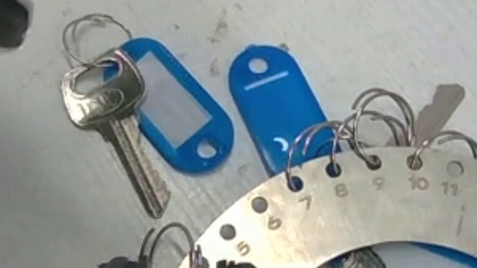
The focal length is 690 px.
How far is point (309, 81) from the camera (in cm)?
20.9
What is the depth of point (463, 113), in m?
0.206
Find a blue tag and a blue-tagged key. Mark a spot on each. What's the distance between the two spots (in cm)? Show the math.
Blue tag: pixel (186, 122), depth ≈ 20.4 cm
Blue-tagged key: pixel (280, 110), depth ≈ 20.5 cm
Difference in the image plane ≈ 2.8 cm
Depth difference = 20.5 - 20.4 = 0.1 cm
Total distance = √(difference in the image plane² + depth difference²) = √(2.8² + 0.1²) = 2.8 cm
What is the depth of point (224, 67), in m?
0.212
